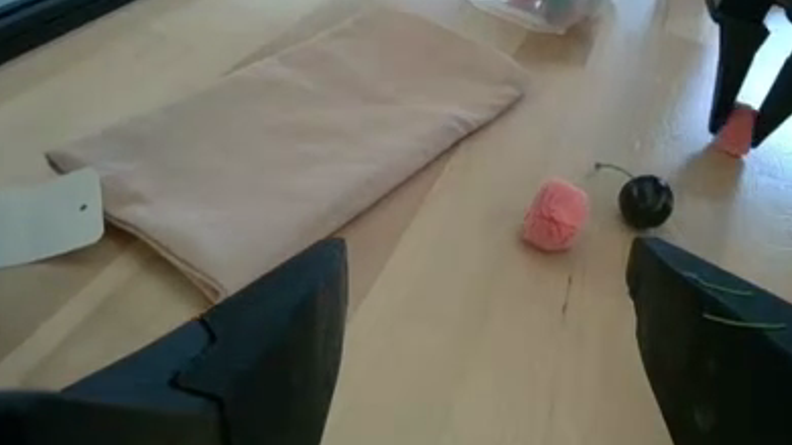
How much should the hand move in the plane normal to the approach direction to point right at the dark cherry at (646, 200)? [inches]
4 inches right, 3 inches down.
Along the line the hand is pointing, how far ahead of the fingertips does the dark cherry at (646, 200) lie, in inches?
7 inches.
